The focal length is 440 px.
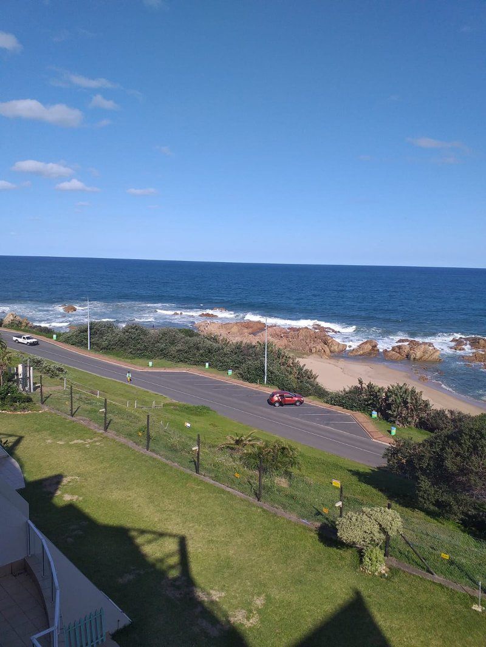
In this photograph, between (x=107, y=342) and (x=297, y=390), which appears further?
(x=107, y=342)

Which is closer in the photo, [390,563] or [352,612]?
[352,612]

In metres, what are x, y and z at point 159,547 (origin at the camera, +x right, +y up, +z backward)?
(-2.47, -6.65, -13.12)

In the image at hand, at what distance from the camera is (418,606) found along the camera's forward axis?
37.0 ft

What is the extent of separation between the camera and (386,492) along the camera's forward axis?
1928 cm

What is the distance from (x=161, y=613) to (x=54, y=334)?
169ft

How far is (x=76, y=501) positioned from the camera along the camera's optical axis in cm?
1539

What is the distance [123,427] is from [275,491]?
9.40 m

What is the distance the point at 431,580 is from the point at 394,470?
9.83 m

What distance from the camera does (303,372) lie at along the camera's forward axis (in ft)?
140

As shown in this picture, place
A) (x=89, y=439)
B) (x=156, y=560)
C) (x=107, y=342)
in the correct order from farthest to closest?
(x=107, y=342)
(x=89, y=439)
(x=156, y=560)

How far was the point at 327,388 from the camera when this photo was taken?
44.8 metres

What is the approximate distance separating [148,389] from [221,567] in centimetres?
2464

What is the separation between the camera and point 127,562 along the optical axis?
40.4 feet

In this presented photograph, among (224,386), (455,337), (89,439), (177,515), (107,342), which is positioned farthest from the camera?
(455,337)

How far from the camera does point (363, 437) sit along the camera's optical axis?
28.9 metres

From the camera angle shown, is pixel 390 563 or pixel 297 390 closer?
pixel 390 563

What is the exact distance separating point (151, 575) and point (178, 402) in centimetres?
2092

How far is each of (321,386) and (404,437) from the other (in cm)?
1278

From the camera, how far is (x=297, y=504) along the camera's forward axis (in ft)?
52.9

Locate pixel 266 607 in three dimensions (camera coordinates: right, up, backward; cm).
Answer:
(59, -705, -1097)

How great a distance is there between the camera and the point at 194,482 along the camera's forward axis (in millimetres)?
17328

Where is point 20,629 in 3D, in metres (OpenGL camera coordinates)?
(-3.95, -5.43, -7.85)
